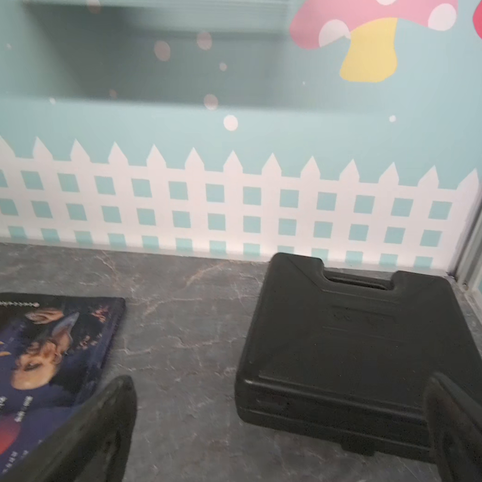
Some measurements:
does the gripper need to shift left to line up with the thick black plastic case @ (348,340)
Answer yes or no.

no

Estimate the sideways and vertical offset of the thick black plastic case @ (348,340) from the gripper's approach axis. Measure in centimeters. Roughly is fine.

right 7 cm / down 15 cm

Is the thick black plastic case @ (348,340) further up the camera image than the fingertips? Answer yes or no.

yes

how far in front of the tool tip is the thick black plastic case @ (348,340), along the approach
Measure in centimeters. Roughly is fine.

17 cm

